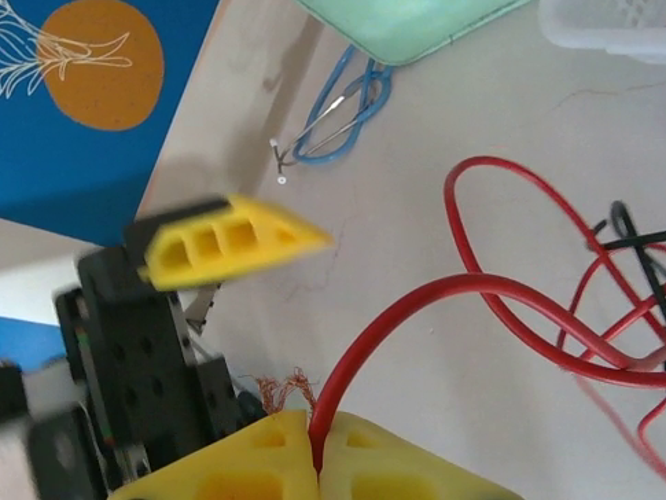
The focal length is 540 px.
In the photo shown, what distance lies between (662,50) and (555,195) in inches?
5.88

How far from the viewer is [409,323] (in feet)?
1.761

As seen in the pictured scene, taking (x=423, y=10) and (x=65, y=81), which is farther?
(x=65, y=81)

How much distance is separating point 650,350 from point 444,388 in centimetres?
17.0

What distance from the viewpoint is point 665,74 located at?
429 mm

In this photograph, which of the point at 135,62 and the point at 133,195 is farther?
the point at 133,195

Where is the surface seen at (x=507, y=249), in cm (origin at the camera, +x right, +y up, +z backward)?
(15.5, 0.1, -48.5)

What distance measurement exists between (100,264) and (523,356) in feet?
1.198

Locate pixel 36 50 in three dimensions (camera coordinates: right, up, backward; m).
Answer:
(-0.347, 0.234, -0.612)

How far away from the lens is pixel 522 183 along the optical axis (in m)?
0.491

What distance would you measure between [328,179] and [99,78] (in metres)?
0.316

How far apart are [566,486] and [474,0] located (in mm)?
434

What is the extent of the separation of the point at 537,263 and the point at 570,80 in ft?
0.549

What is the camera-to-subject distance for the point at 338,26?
56.4 centimetres

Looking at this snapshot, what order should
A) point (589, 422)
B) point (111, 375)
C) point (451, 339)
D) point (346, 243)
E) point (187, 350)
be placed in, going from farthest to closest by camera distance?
point (346, 243) → point (451, 339) → point (589, 422) → point (187, 350) → point (111, 375)

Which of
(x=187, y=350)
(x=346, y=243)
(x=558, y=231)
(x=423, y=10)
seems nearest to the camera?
(x=187, y=350)

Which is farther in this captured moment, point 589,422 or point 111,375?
point 589,422

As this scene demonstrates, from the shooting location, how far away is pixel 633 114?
439 mm

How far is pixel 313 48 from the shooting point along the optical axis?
2.527 ft

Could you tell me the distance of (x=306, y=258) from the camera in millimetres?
668

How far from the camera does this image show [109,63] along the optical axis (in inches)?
26.28

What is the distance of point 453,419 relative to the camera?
478 mm

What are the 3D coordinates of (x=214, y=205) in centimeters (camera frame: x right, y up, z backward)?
(-4.1, 1.5, -18.6)
